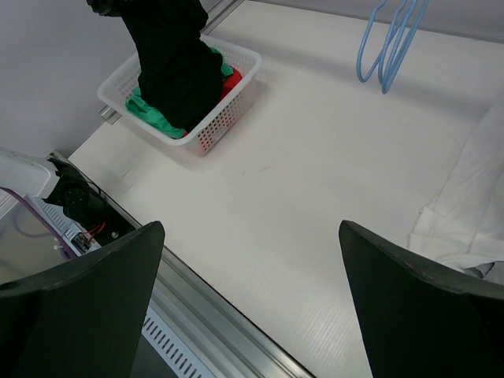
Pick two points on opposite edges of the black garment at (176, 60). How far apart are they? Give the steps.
True size ≈ 13.7 cm
Endpoints: (142, 70), (211, 51)
Size in the image = √((211 − 142)² + (70 − 51)²) = 72 px
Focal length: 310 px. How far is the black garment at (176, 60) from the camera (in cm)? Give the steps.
Depth = focal length × true size ÷ size in the image = 310 × 13.7 ÷ 72 = 59.0 cm
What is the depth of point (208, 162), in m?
0.66
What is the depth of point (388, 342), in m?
0.10
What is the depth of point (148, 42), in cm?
51.7
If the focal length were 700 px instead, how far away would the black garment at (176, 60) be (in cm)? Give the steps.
Depth = focal length × true size ÷ size in the image = 700 × 13.7 ÷ 72 = 133.2 cm
